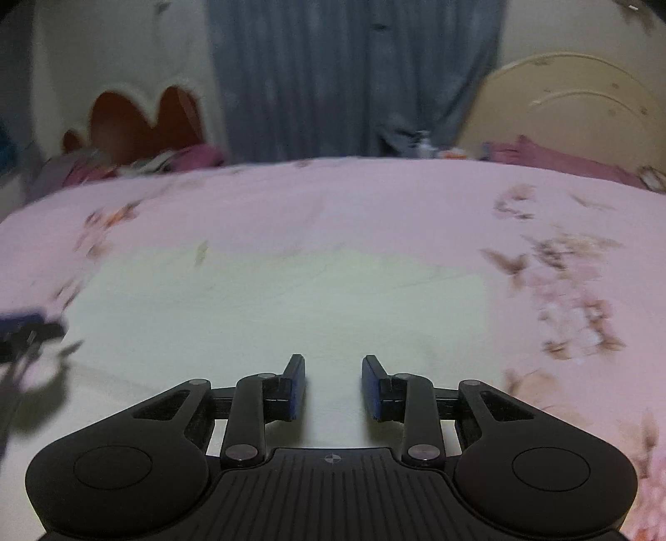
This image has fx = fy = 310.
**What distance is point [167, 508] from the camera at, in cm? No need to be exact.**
Around 4 cm.

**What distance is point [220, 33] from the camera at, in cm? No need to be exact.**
Around 103 cm.

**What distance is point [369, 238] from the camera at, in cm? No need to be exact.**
Around 29 cm.

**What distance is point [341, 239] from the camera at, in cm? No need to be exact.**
Around 29 cm.

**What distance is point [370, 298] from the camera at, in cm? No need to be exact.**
Around 23 cm.

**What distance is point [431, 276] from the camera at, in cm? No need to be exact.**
Around 25 cm.

